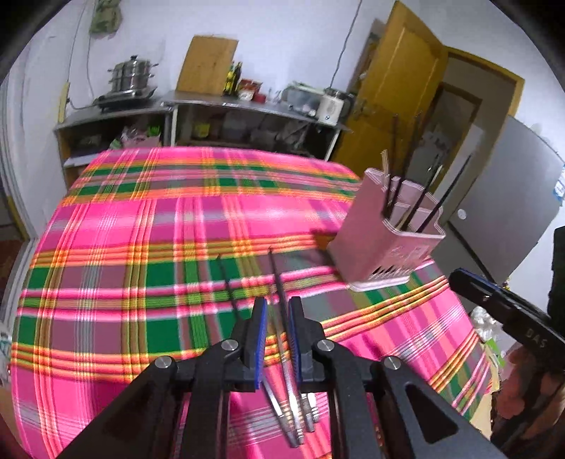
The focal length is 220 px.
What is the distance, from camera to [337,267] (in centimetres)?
31.6

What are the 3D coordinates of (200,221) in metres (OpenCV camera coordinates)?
(-0.117, -0.037, 0.301)

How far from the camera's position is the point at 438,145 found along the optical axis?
2822mm

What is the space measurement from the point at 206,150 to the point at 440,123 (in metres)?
3.971

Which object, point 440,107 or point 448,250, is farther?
point 440,107

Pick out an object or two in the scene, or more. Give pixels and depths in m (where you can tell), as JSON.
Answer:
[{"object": "cutting board", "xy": [207, 64]}, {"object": "pink divided holder", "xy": [385, 247], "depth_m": 0.242}, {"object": "steamer pot", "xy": [132, 74]}]

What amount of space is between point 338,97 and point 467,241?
112.7cm

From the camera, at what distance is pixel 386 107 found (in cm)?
126.6

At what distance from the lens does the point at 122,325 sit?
168 millimetres

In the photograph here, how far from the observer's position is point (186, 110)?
3.568 ft

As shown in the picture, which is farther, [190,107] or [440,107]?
[440,107]

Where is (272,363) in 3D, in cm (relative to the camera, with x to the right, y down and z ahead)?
(-0.7, 11.6, 19.5)

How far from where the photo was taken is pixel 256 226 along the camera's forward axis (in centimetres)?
32.8

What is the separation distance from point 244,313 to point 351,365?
0.175 metres

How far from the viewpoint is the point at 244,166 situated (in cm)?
46.8

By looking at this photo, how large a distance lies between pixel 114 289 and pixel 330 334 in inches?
10.06

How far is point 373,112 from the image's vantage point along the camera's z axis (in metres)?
1.277

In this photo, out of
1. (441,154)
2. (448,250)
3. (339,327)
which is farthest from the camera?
(441,154)
